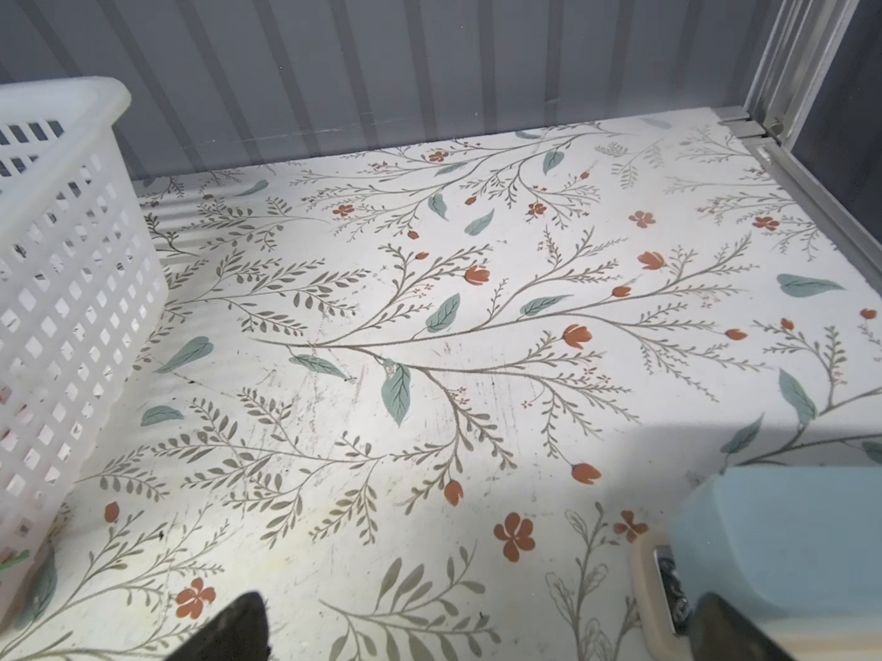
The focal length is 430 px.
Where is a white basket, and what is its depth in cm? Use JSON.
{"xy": [29, 290], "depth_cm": 16.8}
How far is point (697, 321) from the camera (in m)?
0.229
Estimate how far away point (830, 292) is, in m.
0.234
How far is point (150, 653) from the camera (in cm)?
15.4
